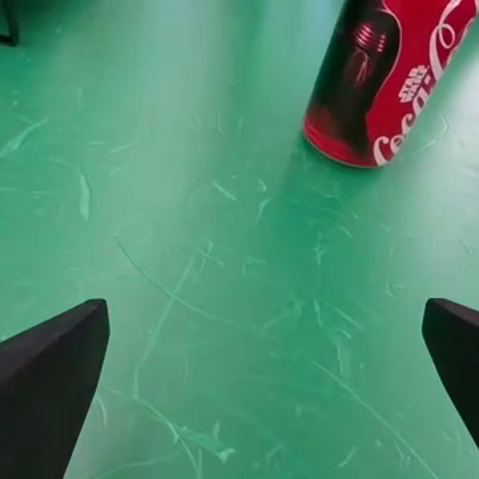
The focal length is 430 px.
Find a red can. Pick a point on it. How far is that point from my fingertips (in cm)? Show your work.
Where the fingertips would meet: pixel (267, 318), depth: about 11.0 cm
Red can: pixel (383, 80), depth: about 23.4 cm
Ahead = object depth - fingertip depth = 23.4 - 11.0 = 12.4 cm
Right of the fingertips: about 7.5 cm
Down from the fingertips: about -10.8 cm
Total distance = sqrt(ahead^2 + right^2 + down^2) = sqrt(12.4^2 + 7.5^2 + (-10.8)^2) = 18.1 cm
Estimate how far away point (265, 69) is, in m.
0.360
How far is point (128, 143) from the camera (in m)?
0.263
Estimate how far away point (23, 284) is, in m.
0.184
